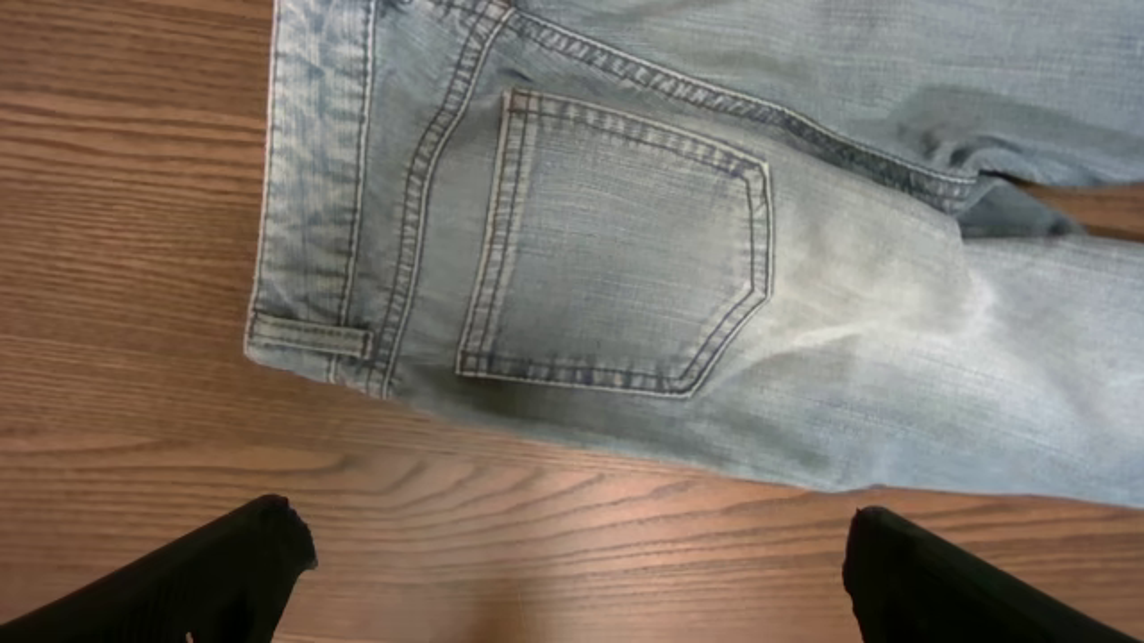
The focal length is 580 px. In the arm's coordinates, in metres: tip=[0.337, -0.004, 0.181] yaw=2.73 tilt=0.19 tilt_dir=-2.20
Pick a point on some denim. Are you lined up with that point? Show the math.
Denim: pixel (656, 234)
Where the gripper would land: (556, 291)
Error right in the image ≈ 0.045 m
Error up in the image ≈ 0.026 m
Image right, in the arm's axes = (cos(yaw), sin(yaw)) = (cos(2.73), sin(2.73)) = (-0.916, 0.400)
Image up, in the arm's axes = (-sin(yaw), cos(yaw)) = (-0.400, -0.916)
Move = error right × image right + error up × image up = 0.045 × (-0.916, 0.400) + 0.026 × (-0.400, -0.916) = (-0.052, -0.006) m
Target = tip + move = (0.337, -0.004) + (-0.052, -0.006) = (0.285, -0.010) m
Distance to move = √((-0.052)² + (-0.006)²) = 0.052 m
Lined up (within 0.02 m)? 0.052 ≥ 0.02, so no
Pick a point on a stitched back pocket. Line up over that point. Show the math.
Stitched back pocket: pixel (621, 286)
Where the gripper would land: (556, 291)
Error right in the image ≈ 0.030 m
Error up in the image ≈ 0.002 m
Image right, in the arm's axes = (cos(yaw), sin(yaw)) = (cos(2.73), sin(2.73)) = (-0.916, 0.400)
Image up, in the arm's axes = (-sin(yaw), cos(yaw)) = (-0.400, -0.916)
Move = error right × image right + error up × image up = 0.030 × (-0.916, 0.400) + 0.002 × (-0.400, -0.916) = (-0.028, 0.010) m
Target = tip + move = (0.337, -0.004) + (-0.028, 0.010) = (0.309, 0.006) m
Distance to move = √((-0.028)² + 0.010²) = 0.030 m
Already lined up (within 0.02 m)? 0.030 ≥ 0.02, so no
